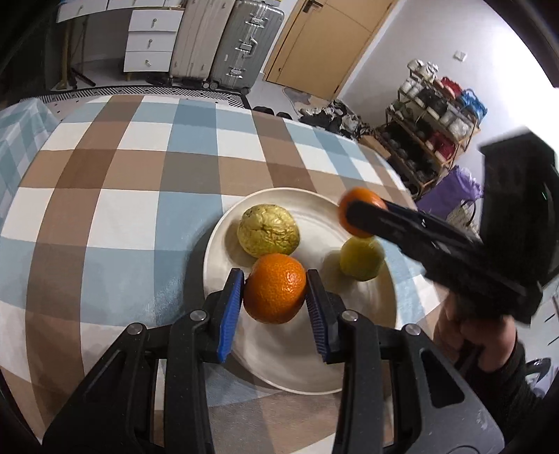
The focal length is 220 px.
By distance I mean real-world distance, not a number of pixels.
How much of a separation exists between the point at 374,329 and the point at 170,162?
239mm

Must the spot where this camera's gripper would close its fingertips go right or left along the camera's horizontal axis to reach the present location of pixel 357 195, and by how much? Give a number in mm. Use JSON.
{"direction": "right", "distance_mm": 60}

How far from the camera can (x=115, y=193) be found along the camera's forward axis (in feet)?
0.548

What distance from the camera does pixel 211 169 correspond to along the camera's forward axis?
235 millimetres

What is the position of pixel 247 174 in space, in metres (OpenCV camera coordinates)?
(-0.031, -0.054, 0.253)

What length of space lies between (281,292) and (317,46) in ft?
7.819

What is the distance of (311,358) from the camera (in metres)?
0.150

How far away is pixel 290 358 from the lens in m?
0.145

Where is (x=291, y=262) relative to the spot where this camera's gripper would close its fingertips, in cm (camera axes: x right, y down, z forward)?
(1.0, -1.1, -1.2)

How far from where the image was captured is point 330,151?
1.250 feet

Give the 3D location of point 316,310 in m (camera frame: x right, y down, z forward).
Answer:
(0.019, 0.041, 0.089)

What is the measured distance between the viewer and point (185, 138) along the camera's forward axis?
0.814 feet

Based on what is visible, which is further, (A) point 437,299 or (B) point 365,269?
(A) point 437,299

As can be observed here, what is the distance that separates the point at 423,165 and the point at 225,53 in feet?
5.403

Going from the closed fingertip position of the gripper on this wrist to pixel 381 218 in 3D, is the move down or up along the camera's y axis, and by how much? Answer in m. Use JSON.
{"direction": "up", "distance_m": 0.035}

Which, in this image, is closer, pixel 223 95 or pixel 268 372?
pixel 268 372

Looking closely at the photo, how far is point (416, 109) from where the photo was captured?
128.3 centimetres

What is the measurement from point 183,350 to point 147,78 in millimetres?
1735

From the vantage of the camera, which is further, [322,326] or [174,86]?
[174,86]

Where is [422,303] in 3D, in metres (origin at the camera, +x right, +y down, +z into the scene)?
(0.222, 0.127, 0.246)

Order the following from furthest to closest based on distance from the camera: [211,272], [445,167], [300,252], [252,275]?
[445,167] → [300,252] → [211,272] → [252,275]

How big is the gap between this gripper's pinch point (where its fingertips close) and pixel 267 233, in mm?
37

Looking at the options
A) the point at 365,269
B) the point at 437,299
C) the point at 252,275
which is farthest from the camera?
the point at 437,299

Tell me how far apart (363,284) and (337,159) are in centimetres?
24.2

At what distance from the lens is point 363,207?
0.132 m

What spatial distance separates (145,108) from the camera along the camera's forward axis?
0.840 feet

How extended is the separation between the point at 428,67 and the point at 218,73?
5.202 feet
